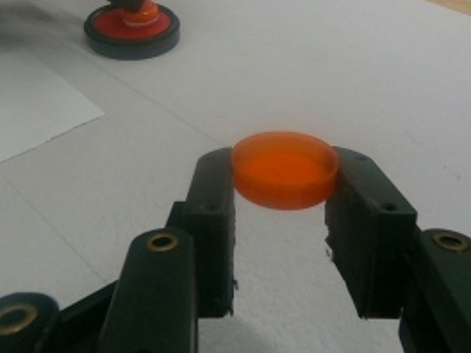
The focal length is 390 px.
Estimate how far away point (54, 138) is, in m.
0.211
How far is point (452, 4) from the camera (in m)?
0.431
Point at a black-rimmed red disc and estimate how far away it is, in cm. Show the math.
Position in the image: (120, 41)
Edges: (86, 32), (179, 32)
Span in the image = 179 - 86 = 93 px
Actual span ≈ 6.4 cm
Distance from the camera = focal length · actual span / span in the image = 390 · 6.4 / 93 = 26.8 cm
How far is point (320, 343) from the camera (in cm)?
14.4
